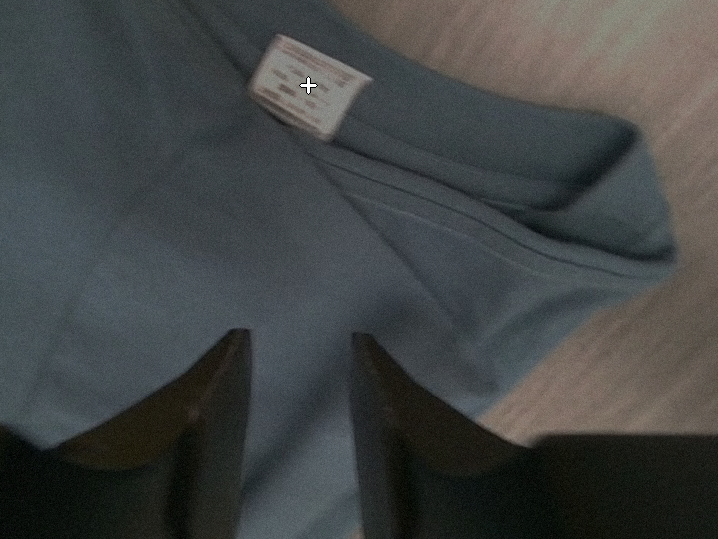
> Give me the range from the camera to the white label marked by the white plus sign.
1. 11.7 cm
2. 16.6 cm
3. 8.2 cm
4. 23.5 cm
2
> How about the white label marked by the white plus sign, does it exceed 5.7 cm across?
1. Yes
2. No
2
